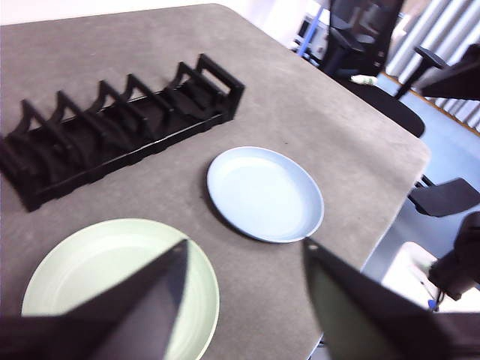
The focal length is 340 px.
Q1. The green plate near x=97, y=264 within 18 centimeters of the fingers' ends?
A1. No

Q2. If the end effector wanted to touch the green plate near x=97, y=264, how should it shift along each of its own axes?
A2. 17.6 centimeters left, 16.5 centimeters down, 23.2 centimeters forward

